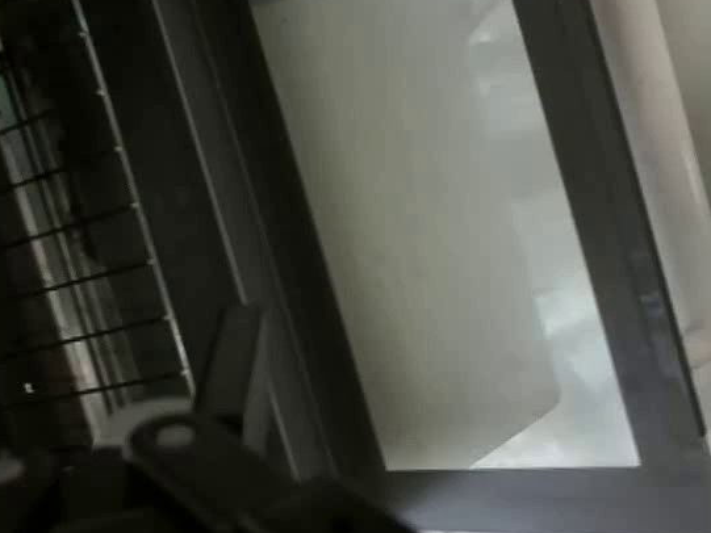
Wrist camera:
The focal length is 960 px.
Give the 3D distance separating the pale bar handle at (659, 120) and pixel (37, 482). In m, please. Looks like 0.293 m.
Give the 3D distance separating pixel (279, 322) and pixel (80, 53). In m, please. Looks like 0.165 m.
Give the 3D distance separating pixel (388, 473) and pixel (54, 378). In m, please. Looks like 0.179 m.
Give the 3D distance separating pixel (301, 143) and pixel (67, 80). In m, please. Looks like 0.126 m.
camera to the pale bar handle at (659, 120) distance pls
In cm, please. Its depth is about 34.9 cm.
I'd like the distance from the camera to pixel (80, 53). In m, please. 0.467 m or so.
